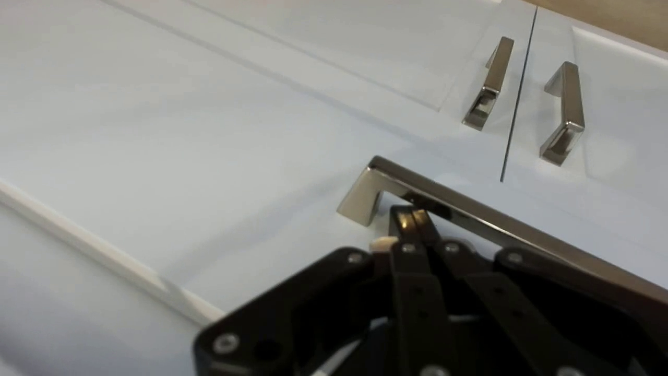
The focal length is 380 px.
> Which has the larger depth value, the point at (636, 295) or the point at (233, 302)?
the point at (233, 302)
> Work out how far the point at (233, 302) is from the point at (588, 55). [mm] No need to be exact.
625 millimetres
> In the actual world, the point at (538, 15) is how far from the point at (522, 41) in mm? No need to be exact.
171 millimetres
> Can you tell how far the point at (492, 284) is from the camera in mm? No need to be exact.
100 millimetres
